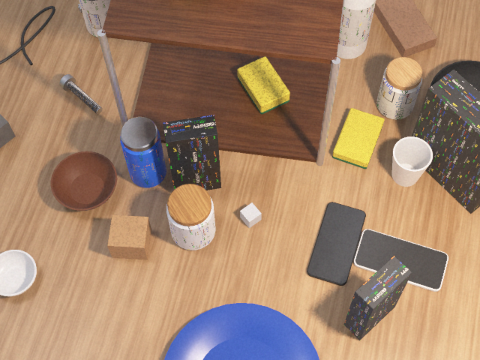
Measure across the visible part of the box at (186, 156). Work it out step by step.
Physical size: about 8.3 cm
Endpoints: (169, 159), (218, 151)
Size in the image = sqrt((218 - 169)^2 + (159 - 151)^2) = 50 px
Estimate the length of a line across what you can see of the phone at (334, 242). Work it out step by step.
Physical size: about 7.0 cm
Endpoints: (317, 237), (356, 249)
Size in the image = sqrt((356 - 317)^2 + (249 - 237)^2) = 41 px
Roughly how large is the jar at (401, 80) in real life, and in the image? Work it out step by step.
Physical size: about 12.2 cm
Endpoints: (389, 118), (409, 58)
Size in the image = sqrt((409 - 389)^2 + (118 - 58)^2) = 63 px
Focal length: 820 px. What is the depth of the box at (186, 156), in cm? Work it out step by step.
Depth = focal length * physical size / size in the image = 820 * 8.3 / 50 = 136.1 cm
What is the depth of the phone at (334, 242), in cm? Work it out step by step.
Depth = focal length * physical size / size in the image = 820 * 7.0 / 41 = 140.0 cm
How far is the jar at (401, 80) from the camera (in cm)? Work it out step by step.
Depth = focal length * physical size / size in the image = 820 * 12.2 / 63 = 158.8 cm
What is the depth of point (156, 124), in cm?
153.2
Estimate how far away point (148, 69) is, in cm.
158.9
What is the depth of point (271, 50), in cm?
122.6
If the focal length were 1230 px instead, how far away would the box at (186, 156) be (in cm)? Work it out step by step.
Depth = focal length * physical size / size in the image = 1230 * 8.3 / 50 = 204.2 cm
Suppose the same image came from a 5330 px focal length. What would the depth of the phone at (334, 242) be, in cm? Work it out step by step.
Depth = focal length * physical size / size in the image = 5330 * 7.0 / 41 = 910.0 cm
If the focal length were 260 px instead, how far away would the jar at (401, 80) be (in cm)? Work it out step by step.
Depth = focal length * physical size / size in the image = 260 * 12.2 / 63 = 50.3 cm
